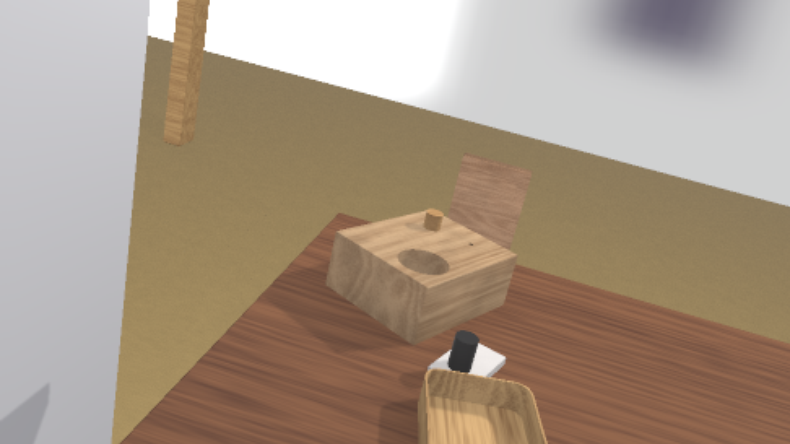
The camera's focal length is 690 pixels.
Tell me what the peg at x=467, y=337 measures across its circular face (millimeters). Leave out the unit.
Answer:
22
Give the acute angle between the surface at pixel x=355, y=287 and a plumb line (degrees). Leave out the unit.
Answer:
0
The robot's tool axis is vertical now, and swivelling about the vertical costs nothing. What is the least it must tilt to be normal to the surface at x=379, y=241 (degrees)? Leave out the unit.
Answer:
0
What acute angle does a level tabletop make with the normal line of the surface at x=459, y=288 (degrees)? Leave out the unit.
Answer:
0
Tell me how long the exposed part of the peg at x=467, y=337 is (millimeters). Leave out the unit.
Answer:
31
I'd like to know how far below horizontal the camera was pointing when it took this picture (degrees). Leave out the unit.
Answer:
23
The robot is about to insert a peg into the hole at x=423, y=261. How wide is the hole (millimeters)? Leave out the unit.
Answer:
53
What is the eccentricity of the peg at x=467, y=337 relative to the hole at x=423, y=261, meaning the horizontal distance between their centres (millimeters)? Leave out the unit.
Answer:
96
